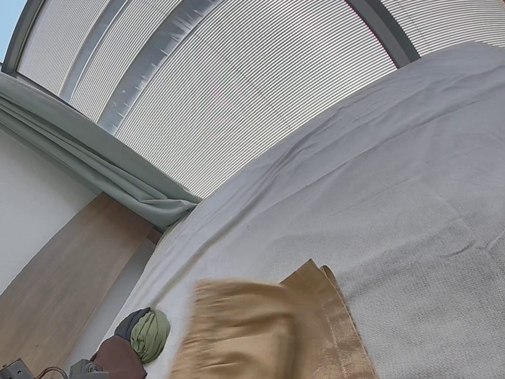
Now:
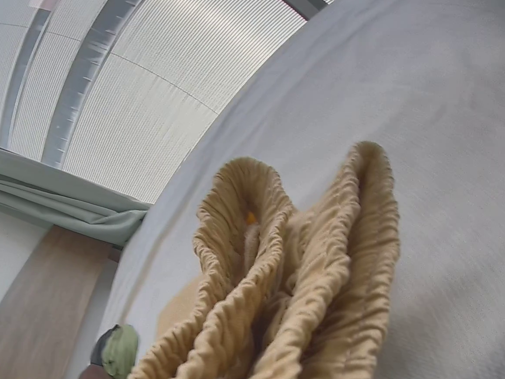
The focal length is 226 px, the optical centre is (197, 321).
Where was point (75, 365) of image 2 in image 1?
[92, 329]
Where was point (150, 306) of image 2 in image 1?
[187, 303]
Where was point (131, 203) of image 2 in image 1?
[183, 193]
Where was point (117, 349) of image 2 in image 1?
[149, 331]
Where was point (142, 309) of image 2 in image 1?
[177, 302]
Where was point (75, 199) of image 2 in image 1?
[131, 174]
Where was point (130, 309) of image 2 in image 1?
[164, 297]
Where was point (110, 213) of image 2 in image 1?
[160, 197]
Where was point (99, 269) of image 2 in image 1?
[136, 246]
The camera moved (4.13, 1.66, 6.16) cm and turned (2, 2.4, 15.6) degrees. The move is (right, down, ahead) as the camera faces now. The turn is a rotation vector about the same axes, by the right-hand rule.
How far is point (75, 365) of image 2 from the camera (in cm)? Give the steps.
In image 1: (92, 329)
Lens distortion: too large to triangulate
Depth by eye ≈ 90.8 cm
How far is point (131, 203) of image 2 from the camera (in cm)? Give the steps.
In image 1: (183, 193)
Lens distortion: too large to triangulate
Depth by eye ≈ 111.1 cm
